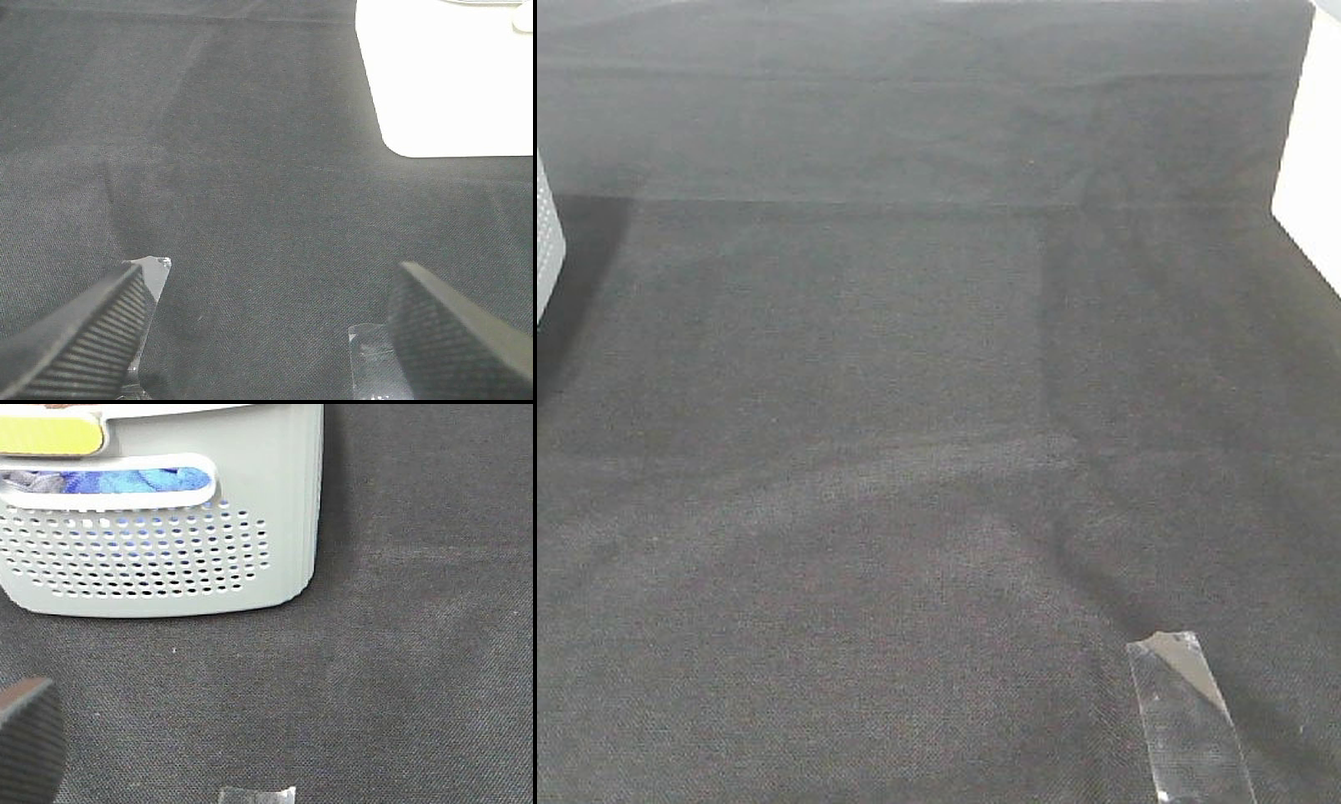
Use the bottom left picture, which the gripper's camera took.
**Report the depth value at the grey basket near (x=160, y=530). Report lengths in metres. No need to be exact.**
0.40 m.

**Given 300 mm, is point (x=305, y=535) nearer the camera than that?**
Nope.

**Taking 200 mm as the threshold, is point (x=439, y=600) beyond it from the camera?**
Yep.

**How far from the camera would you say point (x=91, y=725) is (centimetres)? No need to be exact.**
42 cm.

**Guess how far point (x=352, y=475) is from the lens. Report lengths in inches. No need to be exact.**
21 in.

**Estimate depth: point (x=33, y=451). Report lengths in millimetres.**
342 mm.

